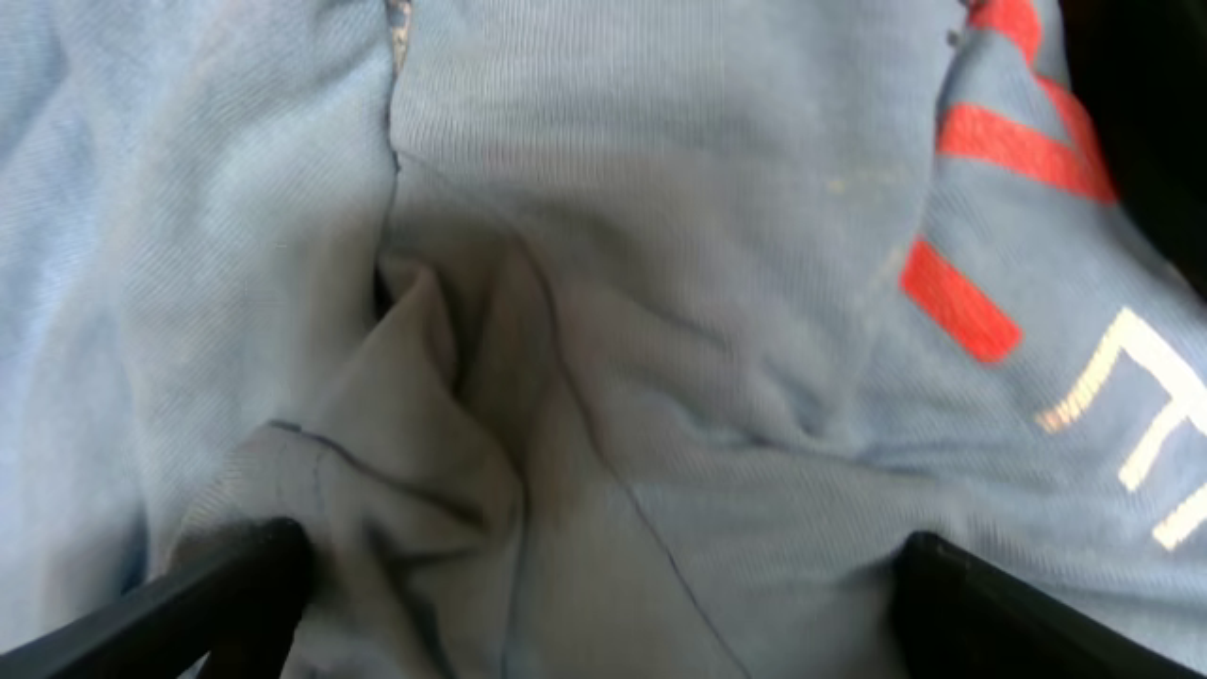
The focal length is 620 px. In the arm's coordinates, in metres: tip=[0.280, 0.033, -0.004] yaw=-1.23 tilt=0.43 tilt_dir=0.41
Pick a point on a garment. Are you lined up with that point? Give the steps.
Garment: at (723, 364)
Where the gripper would land: (600, 550)
Error right in the image ≈ 0.020 m
Error up in the image ≈ 0.030 m
Image right, in the arm's axes = (cos(yaw), sin(yaw)) = (cos(-1.23), sin(-1.23)) = (0.334, -0.942)
Image up, in the arm's axes = (-sin(yaw), cos(yaw)) = (0.942, 0.334)
Move = error right × image right + error up × image up = 0.020 × (0.334, -0.942) + 0.030 × (0.942, 0.334) = (0.035, -0.009) m
Goal = tip + move = (0.280, 0.033) + (0.035, -0.009) = (0.315, 0.024) m
Length of the move = √(0.035² + (-0.009)²) = 0.036 m
Lined up (within 0.02 m)? 0.036 ≥ 0.02, so no
